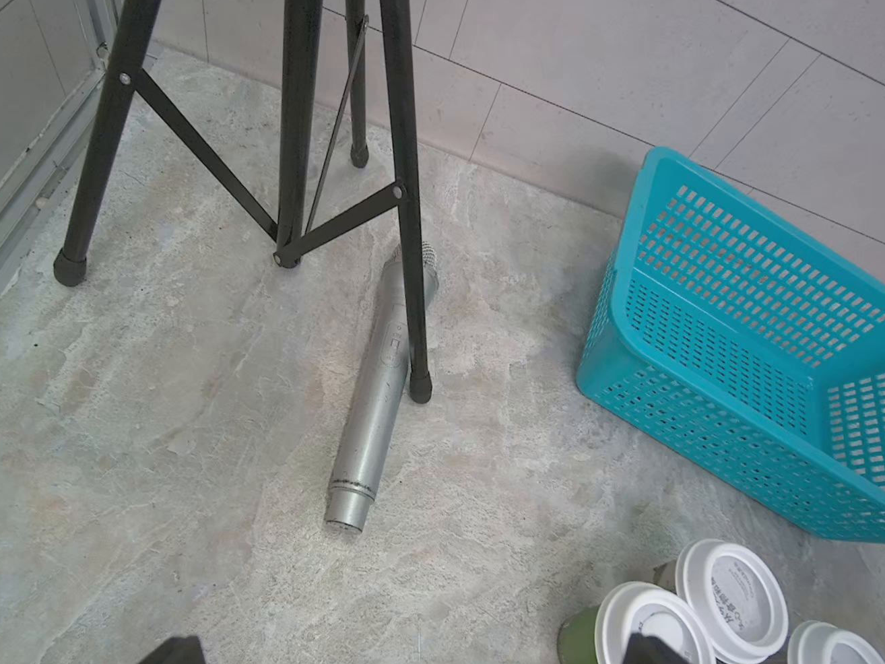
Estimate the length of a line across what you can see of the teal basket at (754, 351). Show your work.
Physical size ~ 24.2 cm
Opposite edges: (746, 493), (875, 280)
Size in pixels = sqrt((875 - 746)**2 + (493 - 280)**2) = 249 px
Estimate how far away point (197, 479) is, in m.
0.293
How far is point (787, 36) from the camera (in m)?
0.419
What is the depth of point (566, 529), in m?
0.353
